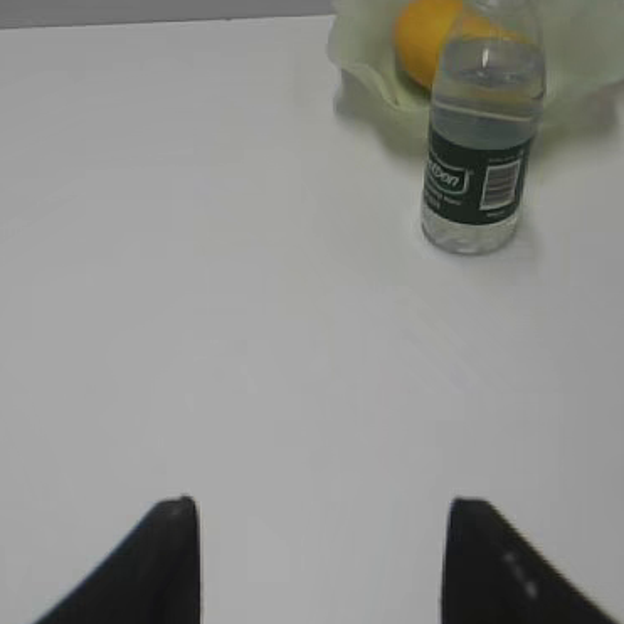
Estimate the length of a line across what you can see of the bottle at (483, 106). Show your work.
True size ~ 5.6 cm
Edges: (431, 102), (539, 112)
Apparent size = sqrt((539 - 431)**2 + (112 - 102)**2) = 108 px
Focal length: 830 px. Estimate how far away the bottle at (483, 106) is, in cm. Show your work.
Depth = focal length * true size / apparent size = 830 * 5.6 / 108 = 43.0 cm
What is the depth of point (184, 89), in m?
0.619
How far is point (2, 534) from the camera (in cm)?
38.3
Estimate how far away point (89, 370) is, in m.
0.444
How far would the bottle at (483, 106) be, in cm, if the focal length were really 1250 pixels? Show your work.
Depth = focal length * true size / apparent size = 1250 * 5.6 / 108 = 64.8 cm
